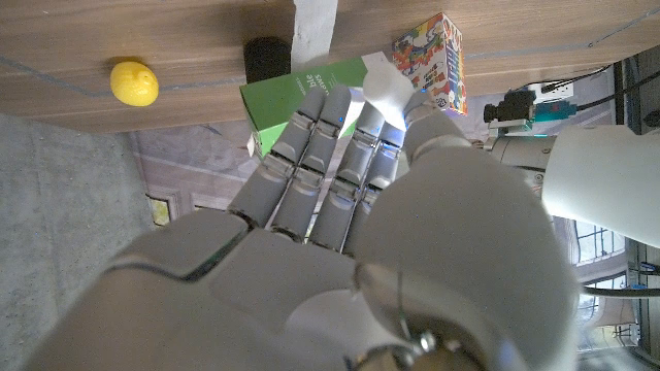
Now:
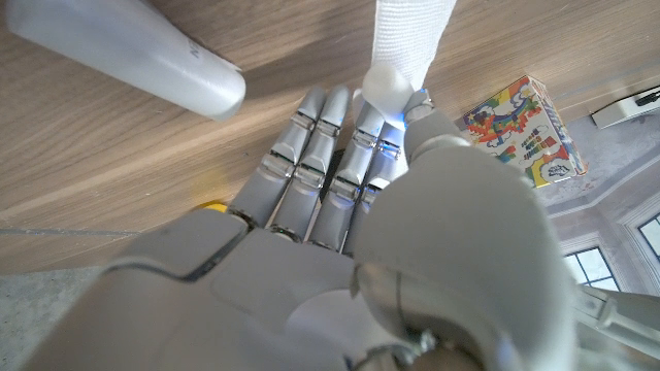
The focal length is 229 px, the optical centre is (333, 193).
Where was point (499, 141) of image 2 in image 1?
[410, 71]
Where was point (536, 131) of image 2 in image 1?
[435, 66]
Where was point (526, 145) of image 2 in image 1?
[426, 77]
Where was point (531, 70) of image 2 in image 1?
[446, 8]
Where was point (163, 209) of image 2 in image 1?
[69, 46]
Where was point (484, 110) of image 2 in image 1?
[407, 39]
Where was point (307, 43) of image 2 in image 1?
out of view
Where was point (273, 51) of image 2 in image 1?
out of view
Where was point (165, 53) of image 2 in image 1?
out of view
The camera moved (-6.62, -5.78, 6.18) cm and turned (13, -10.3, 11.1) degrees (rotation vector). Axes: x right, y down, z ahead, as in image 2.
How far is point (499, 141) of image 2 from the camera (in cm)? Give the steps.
Same point in image 1: (410, 71)
Lens distortion: small, but non-square pixels can throw off triangulation
Estimated depth: about 31.1 cm
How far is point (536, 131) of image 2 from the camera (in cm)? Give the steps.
Same point in image 1: (435, 66)
Lens distortion: small, but non-square pixels can throw off triangulation
Estimated depth: about 28.1 cm
